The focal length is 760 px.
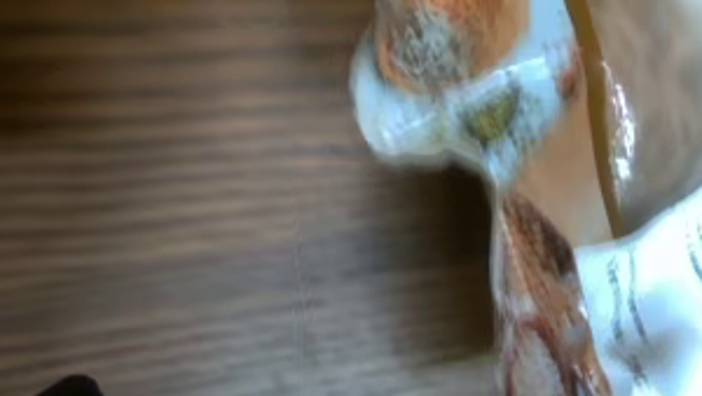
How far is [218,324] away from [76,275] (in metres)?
0.03

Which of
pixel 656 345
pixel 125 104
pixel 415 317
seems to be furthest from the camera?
pixel 415 317

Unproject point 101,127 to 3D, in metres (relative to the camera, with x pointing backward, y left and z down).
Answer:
(-0.136, 0.042, -0.012)

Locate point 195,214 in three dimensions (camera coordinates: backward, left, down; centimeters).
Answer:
(-14.4, 2.8, 0.3)

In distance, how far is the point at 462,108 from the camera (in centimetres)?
10.5

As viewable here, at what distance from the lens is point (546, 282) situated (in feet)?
0.31

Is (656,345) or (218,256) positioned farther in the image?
(218,256)

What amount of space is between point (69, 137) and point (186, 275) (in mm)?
32

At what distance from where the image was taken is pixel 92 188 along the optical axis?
0.458 feet

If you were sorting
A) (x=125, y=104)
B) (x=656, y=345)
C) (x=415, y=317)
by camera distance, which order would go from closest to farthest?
(x=656, y=345) → (x=125, y=104) → (x=415, y=317)

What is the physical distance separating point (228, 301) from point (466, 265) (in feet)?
0.16

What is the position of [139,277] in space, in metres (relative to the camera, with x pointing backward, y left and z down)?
(-0.146, 0.038, 0.014)

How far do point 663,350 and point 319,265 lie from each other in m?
0.08

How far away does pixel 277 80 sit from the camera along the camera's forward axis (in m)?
0.14

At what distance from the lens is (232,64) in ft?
0.45

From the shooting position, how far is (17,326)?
146 mm

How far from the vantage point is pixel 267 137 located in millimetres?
141

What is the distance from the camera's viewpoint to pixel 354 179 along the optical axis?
146mm

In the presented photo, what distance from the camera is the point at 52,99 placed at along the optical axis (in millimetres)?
134

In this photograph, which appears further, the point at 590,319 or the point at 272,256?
the point at 272,256

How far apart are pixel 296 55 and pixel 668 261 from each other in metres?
0.08

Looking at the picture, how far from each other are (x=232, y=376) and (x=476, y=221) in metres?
0.06

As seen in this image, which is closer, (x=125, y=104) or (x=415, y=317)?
(x=125, y=104)
